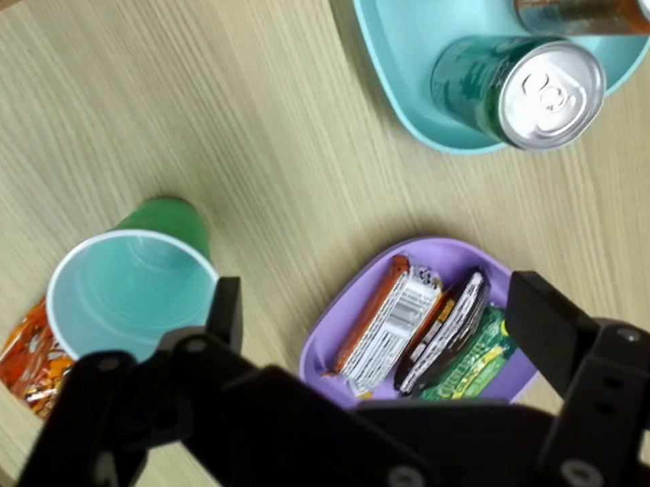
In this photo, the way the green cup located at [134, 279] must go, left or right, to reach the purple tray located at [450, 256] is right.
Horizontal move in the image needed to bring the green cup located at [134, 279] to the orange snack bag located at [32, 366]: left.
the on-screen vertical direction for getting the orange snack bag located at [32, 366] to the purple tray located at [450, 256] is up
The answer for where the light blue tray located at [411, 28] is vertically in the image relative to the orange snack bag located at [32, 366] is up.
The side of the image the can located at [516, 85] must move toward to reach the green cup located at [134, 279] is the left.
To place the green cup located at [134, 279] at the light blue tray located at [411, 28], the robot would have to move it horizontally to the right in the image.
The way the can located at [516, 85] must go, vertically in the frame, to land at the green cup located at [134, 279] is down.
